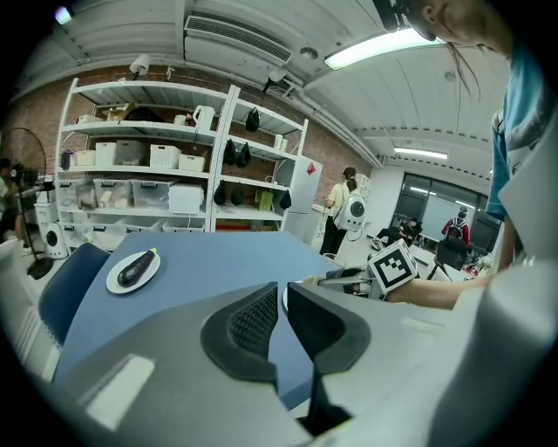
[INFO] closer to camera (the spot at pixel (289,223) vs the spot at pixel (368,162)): The spot at pixel (289,223).
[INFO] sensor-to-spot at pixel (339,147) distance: 2.84 meters.
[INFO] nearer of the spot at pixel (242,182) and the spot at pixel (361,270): The spot at pixel (361,270).
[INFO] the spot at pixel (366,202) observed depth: 4.02 meters.
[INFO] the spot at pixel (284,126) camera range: 1.57 meters.
